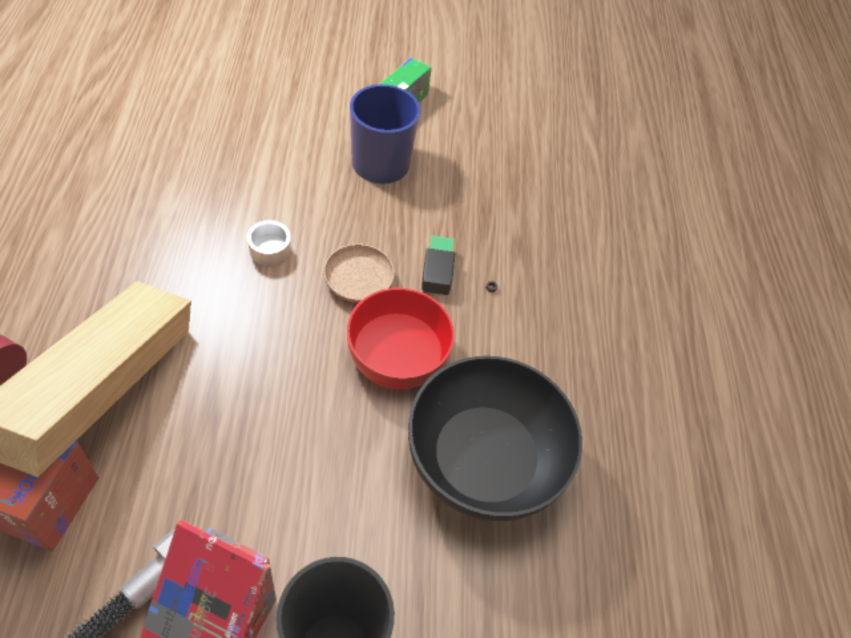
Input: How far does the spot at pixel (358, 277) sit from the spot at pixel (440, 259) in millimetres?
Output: 78
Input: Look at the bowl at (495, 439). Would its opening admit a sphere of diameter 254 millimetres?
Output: no
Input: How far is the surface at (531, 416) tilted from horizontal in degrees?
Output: 39
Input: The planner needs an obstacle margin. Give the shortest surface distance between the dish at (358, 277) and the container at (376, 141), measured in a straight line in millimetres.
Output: 91
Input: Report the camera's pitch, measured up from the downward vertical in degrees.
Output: 35
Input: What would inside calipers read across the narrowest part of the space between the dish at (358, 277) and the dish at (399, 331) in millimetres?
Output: 8
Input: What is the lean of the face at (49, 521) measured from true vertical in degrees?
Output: 0
